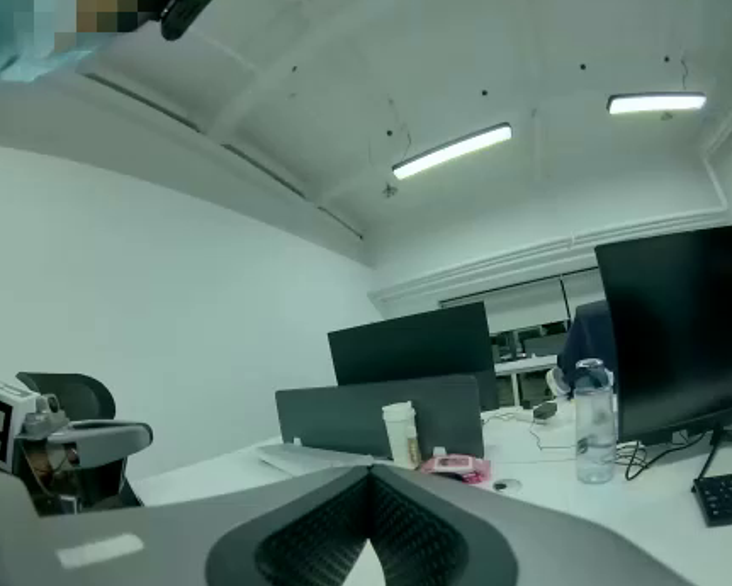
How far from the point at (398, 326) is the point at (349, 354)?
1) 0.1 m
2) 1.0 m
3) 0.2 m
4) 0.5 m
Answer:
3
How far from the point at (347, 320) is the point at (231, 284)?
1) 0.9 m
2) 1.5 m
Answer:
2
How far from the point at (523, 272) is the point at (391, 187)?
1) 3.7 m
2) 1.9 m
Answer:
2
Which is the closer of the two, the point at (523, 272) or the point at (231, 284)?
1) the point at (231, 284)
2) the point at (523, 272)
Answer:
1
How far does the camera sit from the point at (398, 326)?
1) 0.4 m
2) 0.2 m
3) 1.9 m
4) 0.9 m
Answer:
4
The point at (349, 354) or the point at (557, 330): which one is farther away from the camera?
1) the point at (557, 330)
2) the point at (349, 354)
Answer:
1
